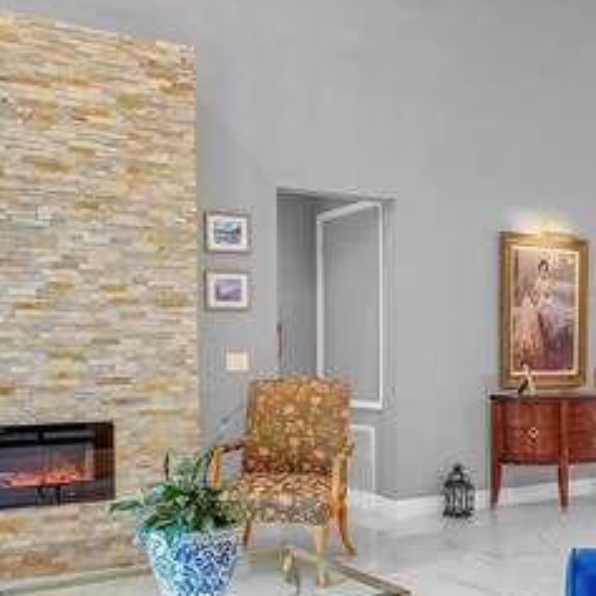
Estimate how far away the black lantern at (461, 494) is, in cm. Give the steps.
Endpoints: (459, 462), (459, 519)
Physical size ≈ 39.3 cm
Apparent size = 519 - 462 = 57 px
Focal length ≈ 800 px
Distance = focal length × physical size / apparent size = 800 × 39.3 / 57 = 551.6 cm
